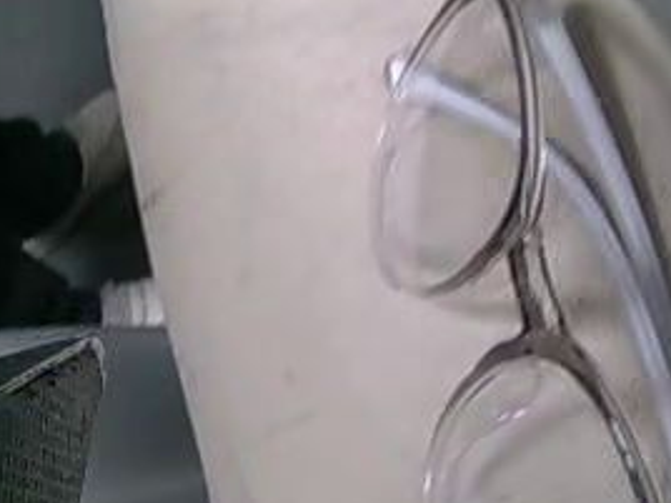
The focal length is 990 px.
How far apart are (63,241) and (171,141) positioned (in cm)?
82.9

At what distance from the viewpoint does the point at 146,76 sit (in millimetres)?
238

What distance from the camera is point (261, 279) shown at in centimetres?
19.5

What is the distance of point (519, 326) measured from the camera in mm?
158

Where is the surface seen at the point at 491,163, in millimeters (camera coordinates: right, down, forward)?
(28, -15, 175)

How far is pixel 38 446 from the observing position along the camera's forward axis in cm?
8.6

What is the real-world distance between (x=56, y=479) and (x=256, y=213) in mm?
117

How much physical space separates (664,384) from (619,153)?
0.038m

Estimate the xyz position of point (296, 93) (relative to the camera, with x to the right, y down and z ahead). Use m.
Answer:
(-0.008, -0.033, 0.211)

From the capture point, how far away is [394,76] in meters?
0.197

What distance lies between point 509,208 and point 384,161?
37mm

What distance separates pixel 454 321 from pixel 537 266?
17 mm

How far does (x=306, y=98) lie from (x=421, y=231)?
0.046m

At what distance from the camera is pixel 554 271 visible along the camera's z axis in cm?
15.9

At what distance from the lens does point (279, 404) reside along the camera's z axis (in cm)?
18.0

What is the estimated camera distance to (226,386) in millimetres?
187

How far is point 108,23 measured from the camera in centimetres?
25.7

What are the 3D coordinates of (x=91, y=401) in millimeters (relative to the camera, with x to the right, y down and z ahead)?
(-25, 16, 102)
